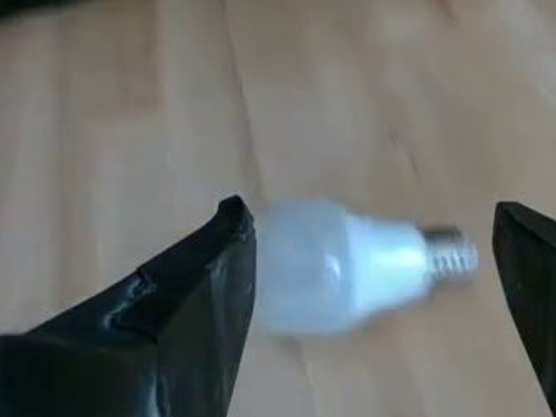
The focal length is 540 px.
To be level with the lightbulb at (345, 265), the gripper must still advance 7.4cm.
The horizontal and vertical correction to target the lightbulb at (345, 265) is 0.5cm left and 6.0cm down.
